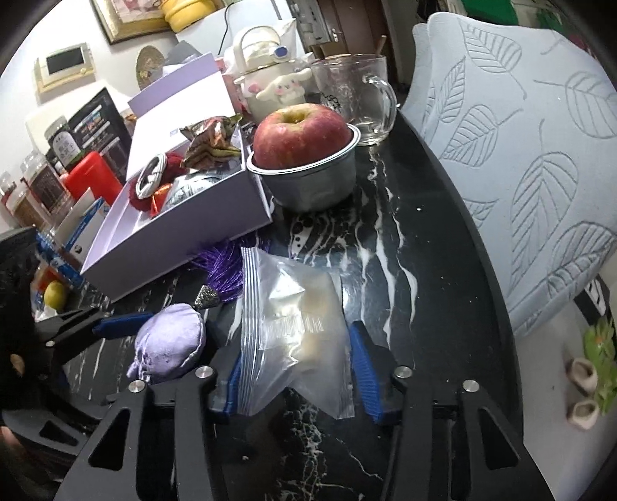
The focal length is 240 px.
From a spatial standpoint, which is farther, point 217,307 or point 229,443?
point 217,307

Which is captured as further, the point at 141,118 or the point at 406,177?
the point at 141,118

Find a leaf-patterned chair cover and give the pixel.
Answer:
[520, 153]

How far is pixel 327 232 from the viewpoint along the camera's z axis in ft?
0.61

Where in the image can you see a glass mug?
(355,96)

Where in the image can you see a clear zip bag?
[292,331]

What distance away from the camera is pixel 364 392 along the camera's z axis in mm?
81

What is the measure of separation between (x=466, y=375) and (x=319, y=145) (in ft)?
0.56

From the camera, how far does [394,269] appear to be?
150 millimetres

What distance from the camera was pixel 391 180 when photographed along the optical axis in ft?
0.68

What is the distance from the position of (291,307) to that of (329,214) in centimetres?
11.2

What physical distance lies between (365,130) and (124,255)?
0.949 ft

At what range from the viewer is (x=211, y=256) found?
20.3 centimetres

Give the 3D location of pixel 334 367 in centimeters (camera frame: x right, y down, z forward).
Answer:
(1.5, 4.9, 10.4)

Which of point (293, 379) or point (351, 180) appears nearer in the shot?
point (293, 379)

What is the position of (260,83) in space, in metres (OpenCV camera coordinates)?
(-0.065, -0.270, 0.277)

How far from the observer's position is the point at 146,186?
0.26 metres

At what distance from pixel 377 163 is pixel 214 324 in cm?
21.8

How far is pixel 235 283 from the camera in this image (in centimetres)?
17.8

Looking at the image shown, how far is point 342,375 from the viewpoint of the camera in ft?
0.35
